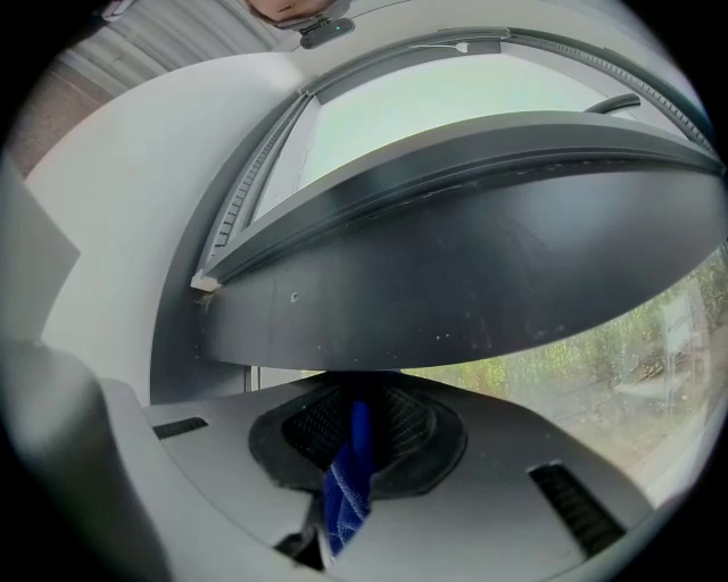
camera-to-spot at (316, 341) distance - 7.2cm
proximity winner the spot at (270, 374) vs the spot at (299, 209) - the spot at (299, 209)
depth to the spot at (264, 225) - 8.8cm
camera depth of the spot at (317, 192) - 7.4cm
